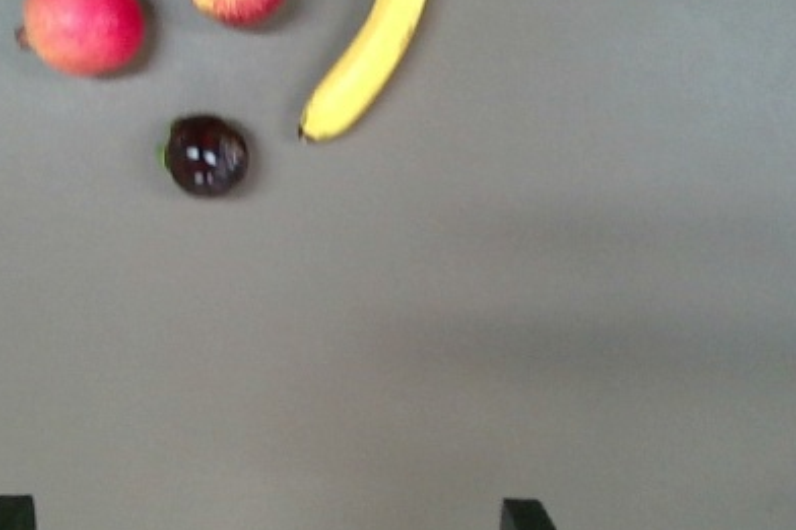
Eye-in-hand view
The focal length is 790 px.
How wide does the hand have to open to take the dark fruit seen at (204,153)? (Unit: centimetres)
Roughly 5.9 centimetres.
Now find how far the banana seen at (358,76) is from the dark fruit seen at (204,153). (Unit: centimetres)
About 11.9 centimetres, straight-line.
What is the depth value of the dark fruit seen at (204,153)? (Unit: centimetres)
54.1 centimetres, roughly.
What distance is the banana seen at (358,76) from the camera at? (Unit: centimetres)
Depth: 54.3 centimetres.
